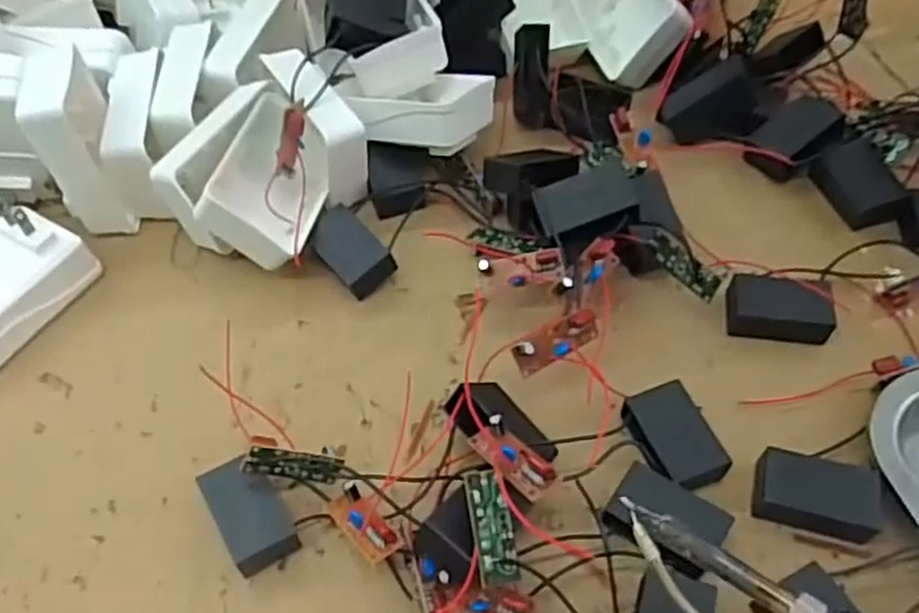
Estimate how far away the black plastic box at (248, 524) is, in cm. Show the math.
Edges: (225, 462), (275, 564)
True size ≈ 5.0 cm
Size in pixels = sqrt((275 - 225)^2 + (564 - 462)^2) = 114 px
Focal length ≈ 750 px
Depth = focal length * true size / size in pixels = 750 * 5.0 / 114 = 32.9 cm
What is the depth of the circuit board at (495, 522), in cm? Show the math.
Edges: (484, 469), (504, 588)
True size ≈ 4.7 cm
Size in pixels = sqrt((504 - 484)^2 + (588 - 469)^2) = 121 px
Depth = focal length * true size / size in pixels = 750 * 4.7 / 121 = 29.1 cm
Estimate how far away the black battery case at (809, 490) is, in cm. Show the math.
Edges: (753, 481), (883, 511)
True size ≈ 5.9 cm
Size in pixels = sqrt((883 - 753)^2 + (511 - 481)^2) = 133 px
Depth = focal length * true size / size in pixels = 750 * 5.9 / 133 = 33.3 cm
